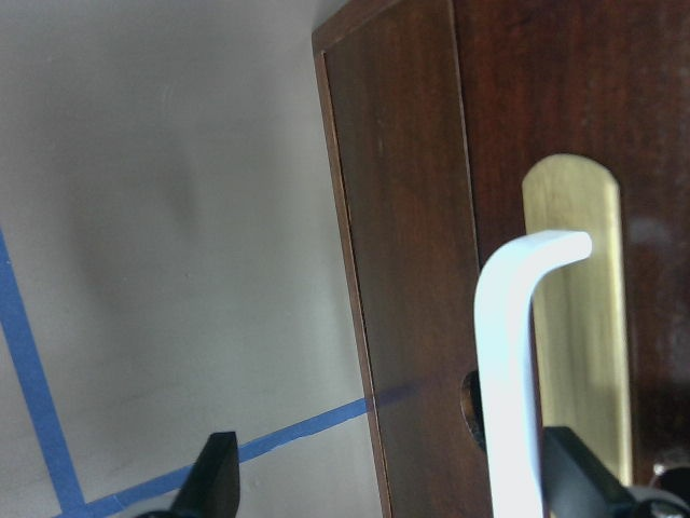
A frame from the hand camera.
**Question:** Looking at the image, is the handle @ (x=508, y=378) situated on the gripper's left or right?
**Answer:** Right.

